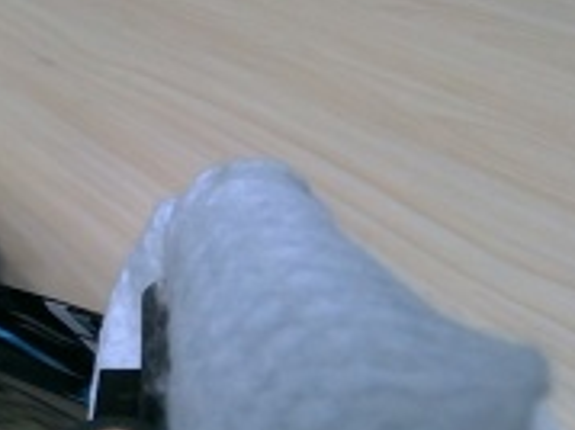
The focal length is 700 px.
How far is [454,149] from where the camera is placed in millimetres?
288

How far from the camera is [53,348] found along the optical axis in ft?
0.395

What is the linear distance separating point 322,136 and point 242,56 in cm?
7.2

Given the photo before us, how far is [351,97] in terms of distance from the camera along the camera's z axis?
1.026 ft

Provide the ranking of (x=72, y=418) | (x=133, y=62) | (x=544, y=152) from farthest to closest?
1. (x=133, y=62)
2. (x=544, y=152)
3. (x=72, y=418)

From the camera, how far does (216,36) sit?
35.1 cm

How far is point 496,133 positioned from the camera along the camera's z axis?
0.296 m

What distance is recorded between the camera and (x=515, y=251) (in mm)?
247

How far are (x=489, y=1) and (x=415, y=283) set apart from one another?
20.0 cm

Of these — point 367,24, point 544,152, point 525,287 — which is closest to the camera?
point 525,287

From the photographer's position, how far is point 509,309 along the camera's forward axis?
0.750 feet

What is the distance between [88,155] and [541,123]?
179mm

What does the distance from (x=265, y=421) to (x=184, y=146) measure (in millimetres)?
224

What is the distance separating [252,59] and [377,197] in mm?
107

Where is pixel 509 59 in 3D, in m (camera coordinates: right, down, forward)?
(0.094, -0.067, 0.338)

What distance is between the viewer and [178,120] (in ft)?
0.975

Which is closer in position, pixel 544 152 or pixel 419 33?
pixel 544 152

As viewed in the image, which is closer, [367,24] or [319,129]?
[319,129]

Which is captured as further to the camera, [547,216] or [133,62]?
[133,62]

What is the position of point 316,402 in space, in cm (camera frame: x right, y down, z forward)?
(0.3, 1.9, 7.2)

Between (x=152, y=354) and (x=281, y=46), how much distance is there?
26.8cm

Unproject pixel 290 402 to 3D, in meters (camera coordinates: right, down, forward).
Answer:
(0.000, 0.019, 0.072)

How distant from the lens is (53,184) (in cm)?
26.4
